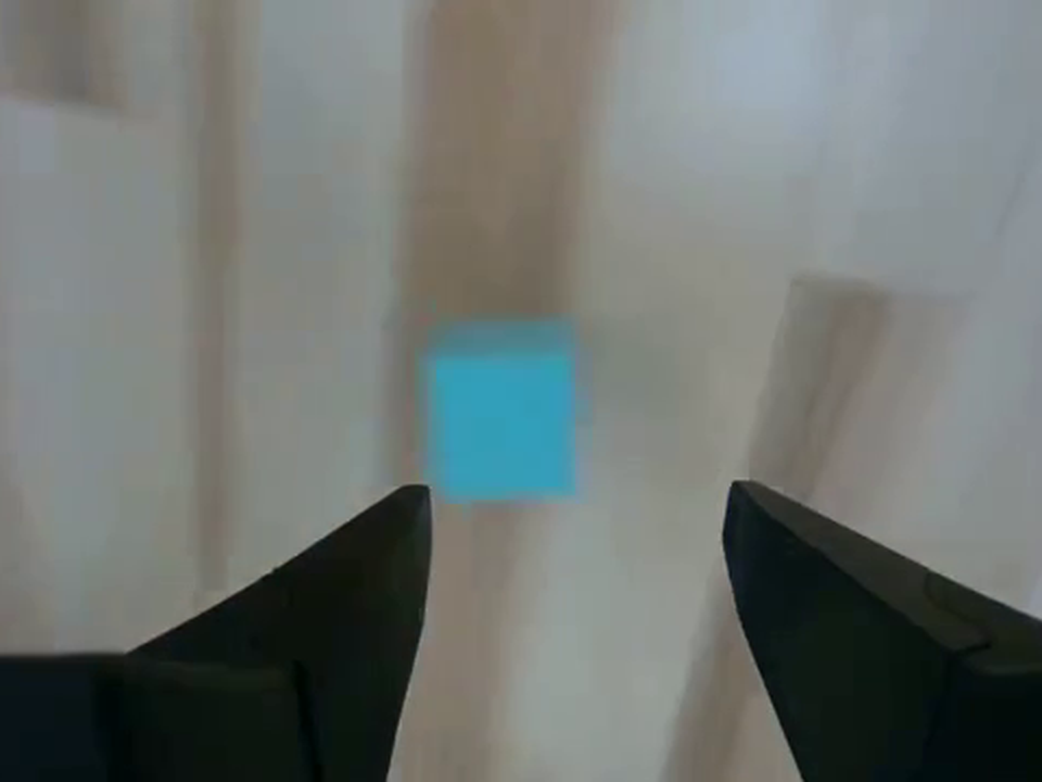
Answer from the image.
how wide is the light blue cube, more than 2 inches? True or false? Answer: False.
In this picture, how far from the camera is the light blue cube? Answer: 5.5 inches.
